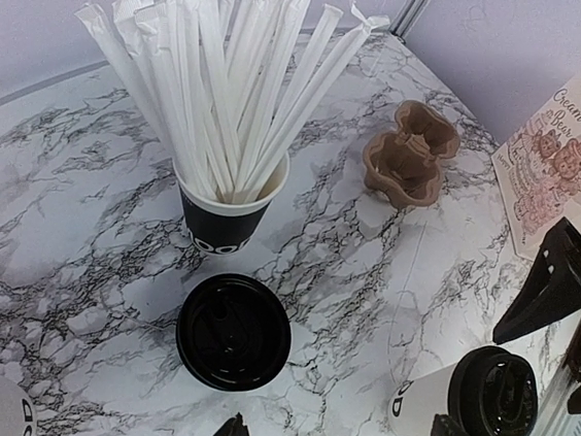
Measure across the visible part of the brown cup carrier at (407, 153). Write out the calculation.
Actual size ≈ 9.6 cm
Edges: (381, 134), (442, 178)
Apparent size = √((442 − 381)² + (178 − 134)²) = 75 px
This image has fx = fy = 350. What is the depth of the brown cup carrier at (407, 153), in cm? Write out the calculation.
Depth = focal length × actual size ÷ apparent size = 350 × 9.6 ÷ 75 = 44.8 cm
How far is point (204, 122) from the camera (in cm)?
21.9
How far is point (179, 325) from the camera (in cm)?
22.7
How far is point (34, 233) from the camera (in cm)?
24.9
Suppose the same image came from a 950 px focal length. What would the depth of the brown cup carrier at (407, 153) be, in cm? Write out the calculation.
Depth = focal length × actual size ÷ apparent size = 950 × 9.6 ÷ 75 = 121.6 cm
